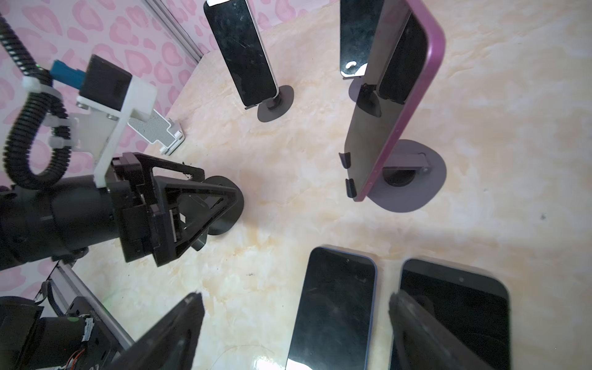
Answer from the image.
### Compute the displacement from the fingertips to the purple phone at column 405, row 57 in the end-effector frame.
right by 6.1 cm / up by 9.5 cm / forward by 6.4 cm

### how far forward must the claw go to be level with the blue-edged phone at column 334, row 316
around 6.2 cm

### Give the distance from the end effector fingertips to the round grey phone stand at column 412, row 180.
around 19.2 cm

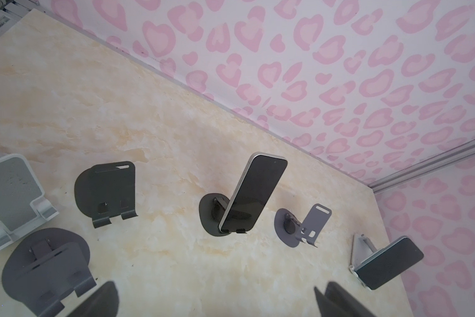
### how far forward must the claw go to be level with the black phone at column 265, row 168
around 22.3 cm

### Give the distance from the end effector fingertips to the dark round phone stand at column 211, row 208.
around 32.4 cm

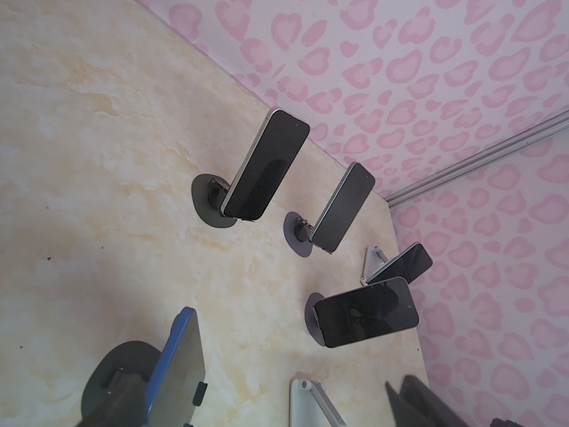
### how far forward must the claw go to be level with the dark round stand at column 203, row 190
around 34.8 cm

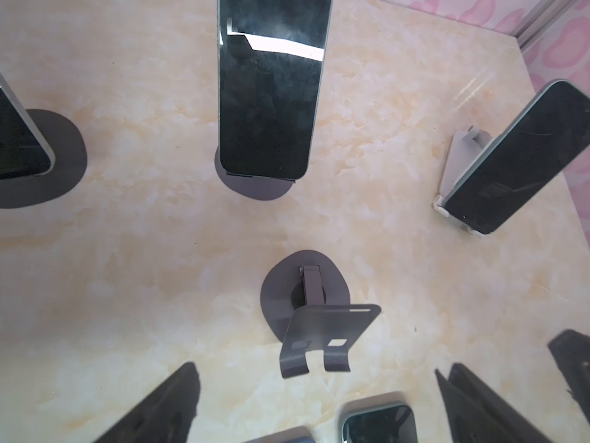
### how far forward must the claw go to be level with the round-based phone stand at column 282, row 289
around 13.2 cm

